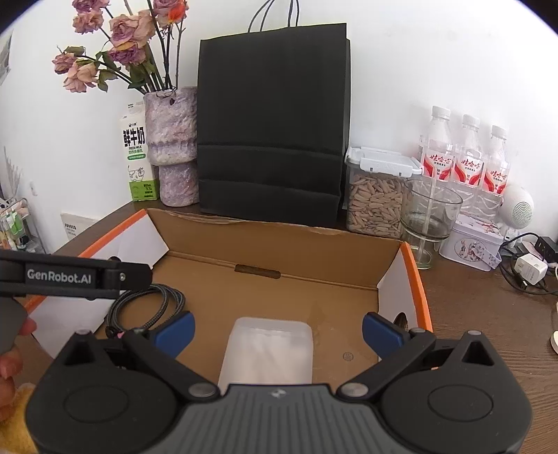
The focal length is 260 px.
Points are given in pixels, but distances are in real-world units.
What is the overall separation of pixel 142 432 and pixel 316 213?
0.39 meters

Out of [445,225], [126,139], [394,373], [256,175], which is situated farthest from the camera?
[126,139]

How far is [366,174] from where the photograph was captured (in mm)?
356

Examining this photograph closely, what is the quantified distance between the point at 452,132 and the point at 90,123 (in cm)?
97.0

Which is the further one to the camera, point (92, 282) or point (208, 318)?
point (208, 318)

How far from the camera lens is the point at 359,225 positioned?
405 millimetres

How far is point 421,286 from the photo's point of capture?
18.8 centimetres

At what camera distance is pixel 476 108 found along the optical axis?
12.25 inches

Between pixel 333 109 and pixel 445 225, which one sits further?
pixel 333 109

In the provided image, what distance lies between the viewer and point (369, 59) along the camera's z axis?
0.34m

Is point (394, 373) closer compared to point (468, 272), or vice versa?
point (394, 373)

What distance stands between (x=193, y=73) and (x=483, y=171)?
598 mm

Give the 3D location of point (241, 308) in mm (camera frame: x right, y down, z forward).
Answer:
(-41, 60, 272)

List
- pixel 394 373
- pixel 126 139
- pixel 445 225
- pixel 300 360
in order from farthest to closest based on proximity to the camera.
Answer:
pixel 126 139 → pixel 445 225 → pixel 300 360 → pixel 394 373

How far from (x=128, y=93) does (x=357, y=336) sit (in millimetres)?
747

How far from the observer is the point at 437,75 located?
1.020 feet

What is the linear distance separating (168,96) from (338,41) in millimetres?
298

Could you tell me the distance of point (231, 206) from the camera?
0.45 m

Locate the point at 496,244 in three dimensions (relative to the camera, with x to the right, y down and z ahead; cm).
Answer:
(33.5, -1.2, 29.8)

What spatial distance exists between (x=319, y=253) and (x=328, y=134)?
0.579ft

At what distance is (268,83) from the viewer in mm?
329

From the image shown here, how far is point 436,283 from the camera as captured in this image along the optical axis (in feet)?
0.99

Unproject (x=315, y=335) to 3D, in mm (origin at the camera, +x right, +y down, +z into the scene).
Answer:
(34, 80, 241)
